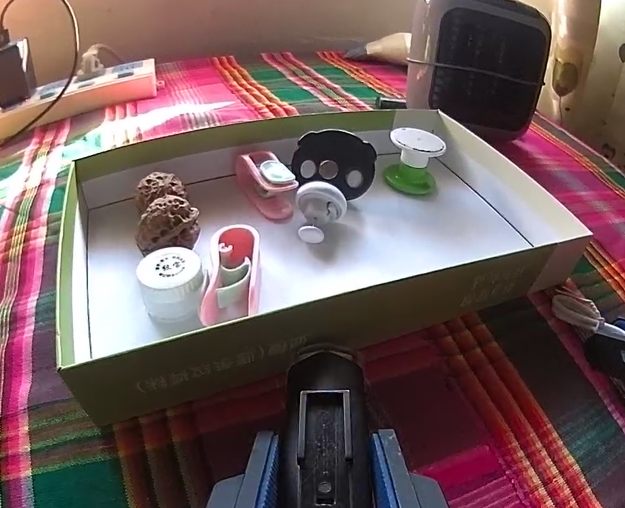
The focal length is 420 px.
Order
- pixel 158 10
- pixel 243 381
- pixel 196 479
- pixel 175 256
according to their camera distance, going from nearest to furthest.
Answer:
pixel 196 479, pixel 243 381, pixel 175 256, pixel 158 10

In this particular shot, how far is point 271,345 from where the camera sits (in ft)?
0.434

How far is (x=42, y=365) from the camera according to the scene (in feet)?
0.471

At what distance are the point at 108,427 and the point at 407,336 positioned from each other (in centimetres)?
12.2

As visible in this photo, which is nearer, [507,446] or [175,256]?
[507,446]

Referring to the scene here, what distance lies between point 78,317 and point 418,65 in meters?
0.296

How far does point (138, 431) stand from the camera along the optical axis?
127mm

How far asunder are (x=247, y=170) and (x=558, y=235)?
0.570ft

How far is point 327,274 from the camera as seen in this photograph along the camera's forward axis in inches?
7.53

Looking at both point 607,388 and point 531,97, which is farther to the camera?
point 531,97

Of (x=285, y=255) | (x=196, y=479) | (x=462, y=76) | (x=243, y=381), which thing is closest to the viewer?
(x=196, y=479)

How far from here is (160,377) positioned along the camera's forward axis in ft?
0.396

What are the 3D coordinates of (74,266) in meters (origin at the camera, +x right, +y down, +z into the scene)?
(-0.101, 0.001, 0.159)

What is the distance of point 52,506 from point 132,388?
0.053 m

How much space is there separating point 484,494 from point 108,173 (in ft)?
0.775

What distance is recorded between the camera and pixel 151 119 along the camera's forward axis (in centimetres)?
32.2

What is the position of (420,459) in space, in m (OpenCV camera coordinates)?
(0.037, 0.068, 0.127)

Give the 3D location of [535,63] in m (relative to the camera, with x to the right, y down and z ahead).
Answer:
(0.178, -0.166, 0.289)

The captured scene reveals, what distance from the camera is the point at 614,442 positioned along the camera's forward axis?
0.432 ft

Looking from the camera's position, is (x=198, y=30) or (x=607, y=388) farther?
(x=198, y=30)

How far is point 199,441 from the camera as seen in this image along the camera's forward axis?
127 mm

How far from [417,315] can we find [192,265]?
90 mm

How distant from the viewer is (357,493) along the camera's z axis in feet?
0.304
